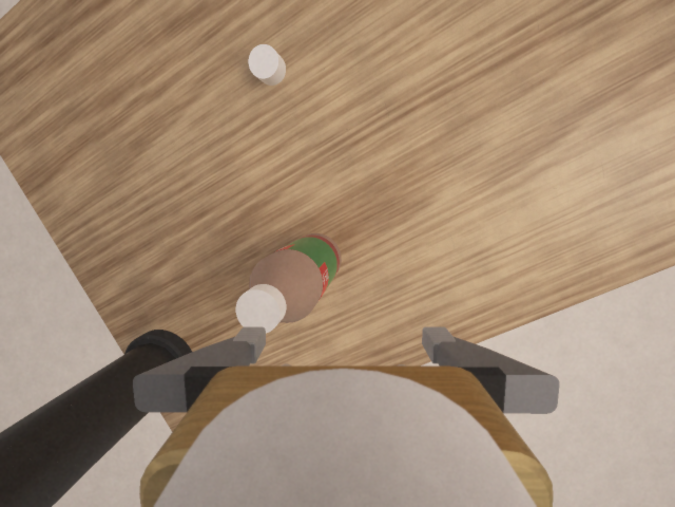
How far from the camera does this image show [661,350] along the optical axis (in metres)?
1.048

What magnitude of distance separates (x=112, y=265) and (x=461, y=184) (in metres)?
0.427

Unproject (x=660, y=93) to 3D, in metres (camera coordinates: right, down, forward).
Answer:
(0.288, -0.142, 0.302)

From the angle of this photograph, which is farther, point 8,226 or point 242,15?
point 8,226

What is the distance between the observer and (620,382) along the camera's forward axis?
1.087 metres

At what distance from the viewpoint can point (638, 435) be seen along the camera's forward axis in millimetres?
1109

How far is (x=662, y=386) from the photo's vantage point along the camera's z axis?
1.068 m

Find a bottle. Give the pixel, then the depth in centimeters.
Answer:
[289,282], 24.2 centimeters

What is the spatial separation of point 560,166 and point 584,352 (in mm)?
1036

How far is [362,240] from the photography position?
1.217ft

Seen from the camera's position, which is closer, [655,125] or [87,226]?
[655,125]

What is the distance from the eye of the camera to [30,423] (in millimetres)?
268

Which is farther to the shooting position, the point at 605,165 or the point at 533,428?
the point at 533,428

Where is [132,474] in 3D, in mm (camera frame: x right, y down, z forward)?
(-908, 978, 1501)

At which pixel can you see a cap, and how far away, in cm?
(267, 64), 33.0 cm

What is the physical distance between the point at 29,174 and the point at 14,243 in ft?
4.330

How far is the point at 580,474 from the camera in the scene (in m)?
1.166

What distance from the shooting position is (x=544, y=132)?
12.70 inches

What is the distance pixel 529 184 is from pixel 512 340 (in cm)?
94.3
